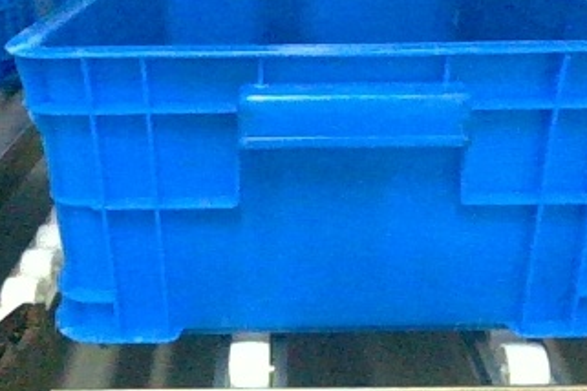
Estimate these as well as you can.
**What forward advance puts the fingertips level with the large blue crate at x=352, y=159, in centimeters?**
23.1 centimetres

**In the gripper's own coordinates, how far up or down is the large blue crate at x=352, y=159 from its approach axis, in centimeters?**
down: 9.4 centimetres

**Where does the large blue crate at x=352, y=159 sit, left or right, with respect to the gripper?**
right

